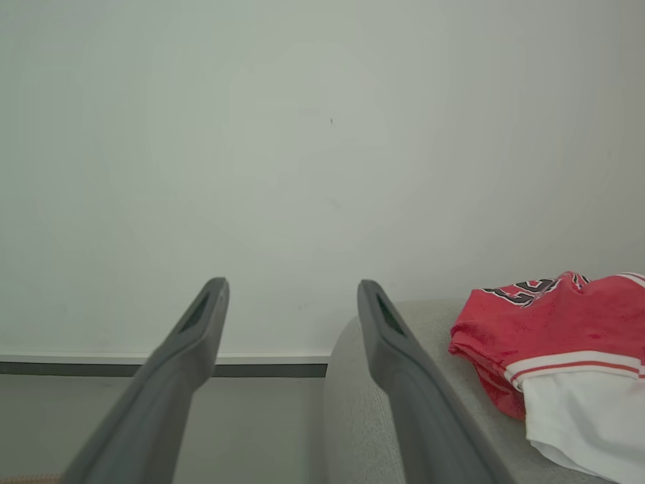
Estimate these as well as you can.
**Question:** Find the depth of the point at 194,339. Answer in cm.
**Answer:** 8.1 centimetres

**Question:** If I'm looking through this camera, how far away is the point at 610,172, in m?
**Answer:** 0.653 metres

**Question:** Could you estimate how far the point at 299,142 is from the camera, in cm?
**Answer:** 59.3 centimetres

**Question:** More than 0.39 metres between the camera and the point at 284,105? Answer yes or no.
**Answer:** yes

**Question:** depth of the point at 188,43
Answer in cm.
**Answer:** 52.3 centimetres

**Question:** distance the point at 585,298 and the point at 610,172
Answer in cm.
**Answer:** 54.1 centimetres

